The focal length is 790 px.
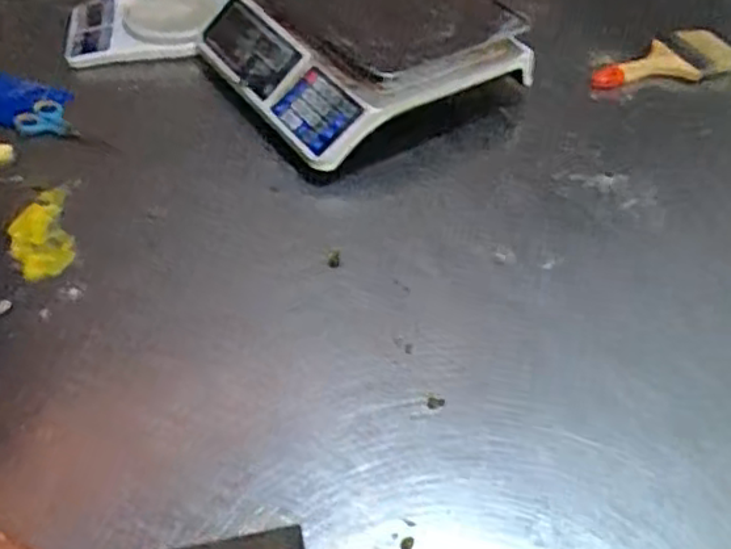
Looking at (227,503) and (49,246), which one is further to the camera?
(49,246)

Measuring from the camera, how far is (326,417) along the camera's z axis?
71.5cm

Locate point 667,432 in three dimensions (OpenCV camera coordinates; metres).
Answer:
(0.272, 0.143, 0.708)

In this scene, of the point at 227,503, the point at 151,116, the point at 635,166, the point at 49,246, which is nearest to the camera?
the point at 227,503

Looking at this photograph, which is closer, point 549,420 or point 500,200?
point 549,420

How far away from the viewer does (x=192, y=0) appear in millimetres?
1150

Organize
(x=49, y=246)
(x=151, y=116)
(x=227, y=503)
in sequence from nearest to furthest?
(x=227, y=503) → (x=49, y=246) → (x=151, y=116)

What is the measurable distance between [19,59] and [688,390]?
0.952 metres

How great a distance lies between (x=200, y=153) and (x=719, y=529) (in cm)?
72.7

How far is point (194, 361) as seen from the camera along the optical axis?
29.87 inches

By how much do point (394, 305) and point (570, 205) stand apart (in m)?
0.276

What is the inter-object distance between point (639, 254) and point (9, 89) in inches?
32.11

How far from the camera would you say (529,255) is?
2.864ft

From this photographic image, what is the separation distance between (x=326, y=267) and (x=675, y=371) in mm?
370

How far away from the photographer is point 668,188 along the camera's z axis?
94.5 cm

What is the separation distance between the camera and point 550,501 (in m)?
0.655

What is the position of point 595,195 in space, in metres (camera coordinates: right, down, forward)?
(0.278, -0.096, 0.950)

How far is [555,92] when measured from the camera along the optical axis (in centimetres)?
108.2

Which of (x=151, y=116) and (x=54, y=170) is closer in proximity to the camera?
(x=54, y=170)

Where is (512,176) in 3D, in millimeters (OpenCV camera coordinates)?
(186, -124, 999)

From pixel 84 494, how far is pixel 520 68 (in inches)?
28.48

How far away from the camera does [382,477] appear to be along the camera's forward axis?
66.8 centimetres

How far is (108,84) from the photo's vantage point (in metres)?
1.121
